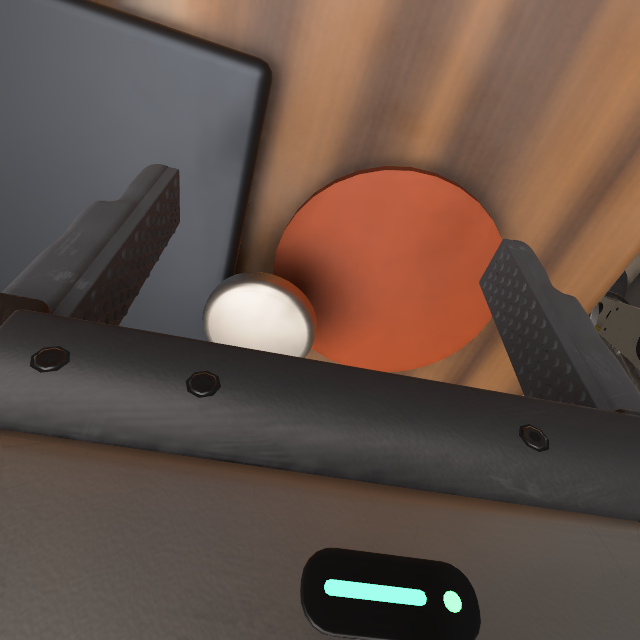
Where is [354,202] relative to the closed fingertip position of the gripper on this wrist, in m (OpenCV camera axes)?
(0.007, -0.019, 0.033)

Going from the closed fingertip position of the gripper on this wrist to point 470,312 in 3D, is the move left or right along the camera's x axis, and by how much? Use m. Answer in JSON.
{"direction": "right", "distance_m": 0.066}

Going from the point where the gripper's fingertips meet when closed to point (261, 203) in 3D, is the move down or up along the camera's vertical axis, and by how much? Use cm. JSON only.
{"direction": "up", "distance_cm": 2.2}

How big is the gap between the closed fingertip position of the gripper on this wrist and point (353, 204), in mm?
39

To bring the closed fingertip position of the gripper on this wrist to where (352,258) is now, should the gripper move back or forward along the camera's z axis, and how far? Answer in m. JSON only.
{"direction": "forward", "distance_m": 0.048}

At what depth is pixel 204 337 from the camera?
0.754 feet

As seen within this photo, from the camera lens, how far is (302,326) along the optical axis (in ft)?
0.614

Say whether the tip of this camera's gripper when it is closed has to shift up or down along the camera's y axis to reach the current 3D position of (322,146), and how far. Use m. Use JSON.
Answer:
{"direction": "up", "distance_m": 0.042}

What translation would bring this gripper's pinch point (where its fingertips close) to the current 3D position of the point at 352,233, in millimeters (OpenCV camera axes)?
(7, -7, 41)

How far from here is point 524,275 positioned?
0.131 m

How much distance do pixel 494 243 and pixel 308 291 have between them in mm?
87

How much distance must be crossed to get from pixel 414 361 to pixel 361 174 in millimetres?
103

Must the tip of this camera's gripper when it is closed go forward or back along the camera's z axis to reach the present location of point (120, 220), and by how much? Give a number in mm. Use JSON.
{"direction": "back", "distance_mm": 42}

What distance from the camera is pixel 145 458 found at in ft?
0.166

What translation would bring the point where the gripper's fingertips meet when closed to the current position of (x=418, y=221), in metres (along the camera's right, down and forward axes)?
(0.035, -0.011, 0.035)

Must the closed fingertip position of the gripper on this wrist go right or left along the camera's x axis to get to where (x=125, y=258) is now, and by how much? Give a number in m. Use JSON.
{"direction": "left", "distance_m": 0.054}

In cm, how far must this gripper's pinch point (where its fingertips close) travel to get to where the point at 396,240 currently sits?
4.9

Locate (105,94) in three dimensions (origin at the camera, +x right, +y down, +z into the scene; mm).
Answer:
(-83, -87, 165)

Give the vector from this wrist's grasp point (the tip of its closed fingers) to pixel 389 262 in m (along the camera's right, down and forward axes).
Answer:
(0.025, 0.005, 0.047)

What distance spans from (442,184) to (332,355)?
103 millimetres
